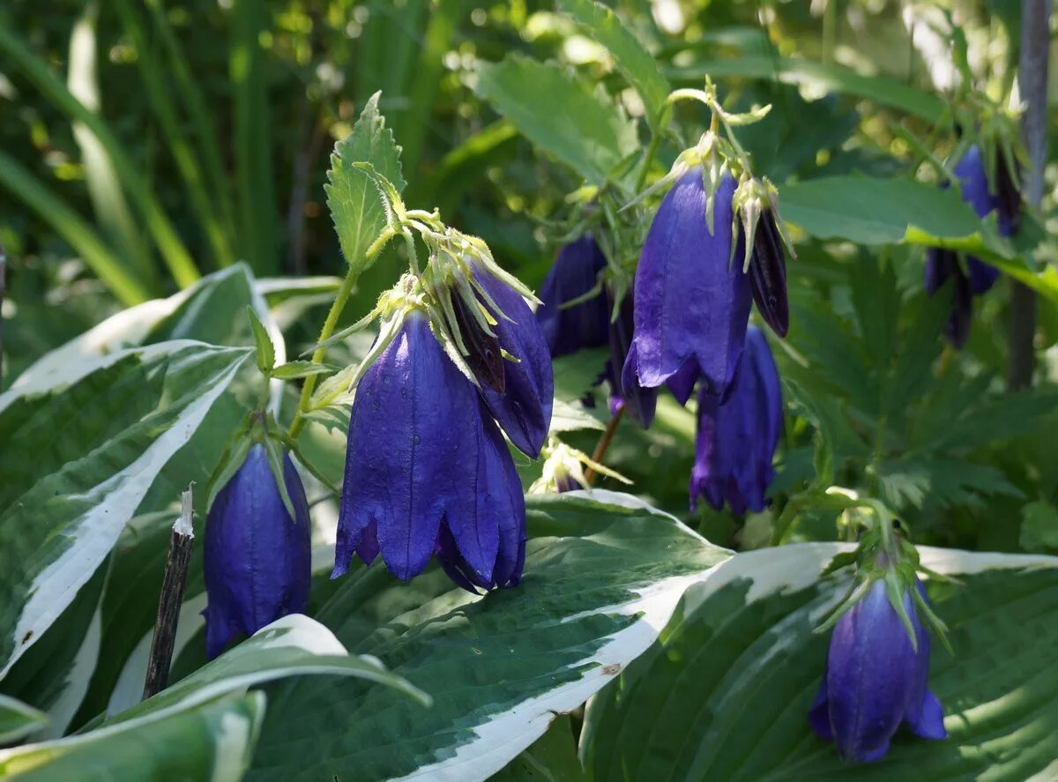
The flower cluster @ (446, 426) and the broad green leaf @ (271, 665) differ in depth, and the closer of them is the broad green leaf.
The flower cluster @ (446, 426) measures 4 cm across.
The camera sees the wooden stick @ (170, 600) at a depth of 34 cm.
